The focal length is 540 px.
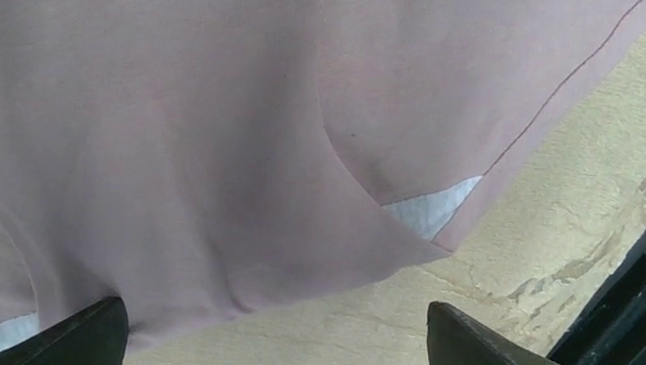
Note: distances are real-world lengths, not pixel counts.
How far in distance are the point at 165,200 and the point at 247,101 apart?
0.104ft

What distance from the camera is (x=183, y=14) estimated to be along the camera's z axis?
10.7 cm

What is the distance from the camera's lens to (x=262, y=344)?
0.569 ft

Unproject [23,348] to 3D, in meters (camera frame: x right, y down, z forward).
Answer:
(-0.059, 0.032, 0.101)

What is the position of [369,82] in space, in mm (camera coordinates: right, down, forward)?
(11, -23, 129)

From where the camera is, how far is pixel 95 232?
129 millimetres

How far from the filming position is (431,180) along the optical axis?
152 mm

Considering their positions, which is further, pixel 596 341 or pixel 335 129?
pixel 596 341

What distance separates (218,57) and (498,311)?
0.142 m

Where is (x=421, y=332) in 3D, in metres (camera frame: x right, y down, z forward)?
(0.035, 0.054, 0.194)

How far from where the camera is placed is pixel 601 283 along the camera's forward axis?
208 mm

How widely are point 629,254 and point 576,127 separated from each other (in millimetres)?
76

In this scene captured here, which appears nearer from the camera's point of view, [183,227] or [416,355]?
[183,227]

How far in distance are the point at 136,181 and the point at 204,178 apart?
0.016 metres

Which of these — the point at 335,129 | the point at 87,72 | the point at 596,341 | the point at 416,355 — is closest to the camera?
the point at 87,72

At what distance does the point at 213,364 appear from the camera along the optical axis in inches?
6.79

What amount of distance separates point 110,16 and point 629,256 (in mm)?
194

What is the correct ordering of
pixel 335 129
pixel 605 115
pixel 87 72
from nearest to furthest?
pixel 87 72
pixel 335 129
pixel 605 115

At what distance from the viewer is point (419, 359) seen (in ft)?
0.666

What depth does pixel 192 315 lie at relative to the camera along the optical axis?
0.504 feet

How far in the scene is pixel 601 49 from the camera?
143 mm

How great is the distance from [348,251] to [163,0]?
0.272ft
